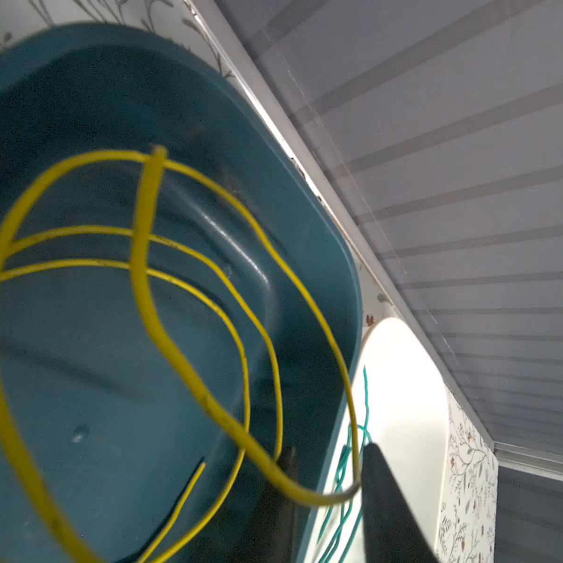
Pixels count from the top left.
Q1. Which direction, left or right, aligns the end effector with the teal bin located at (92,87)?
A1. left

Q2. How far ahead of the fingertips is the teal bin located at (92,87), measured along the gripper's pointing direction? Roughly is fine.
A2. 6 cm

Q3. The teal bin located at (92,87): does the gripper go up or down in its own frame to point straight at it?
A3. up

